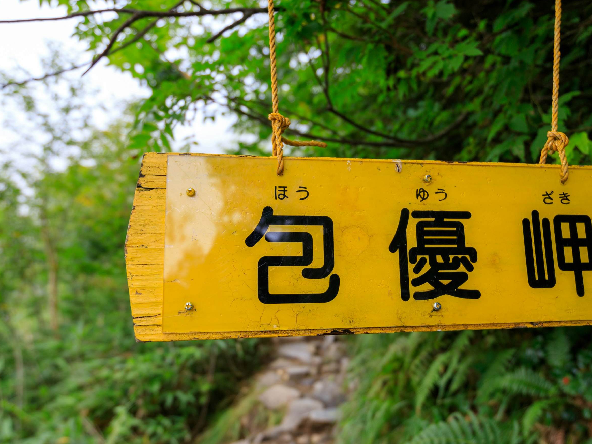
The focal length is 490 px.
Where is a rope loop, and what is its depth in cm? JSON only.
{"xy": [282, 141], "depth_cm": 44.7}
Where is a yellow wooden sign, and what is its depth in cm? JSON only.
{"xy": [391, 247], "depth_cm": 46.2}
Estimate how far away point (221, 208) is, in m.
0.44
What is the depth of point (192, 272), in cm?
42.9
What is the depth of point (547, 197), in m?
0.49
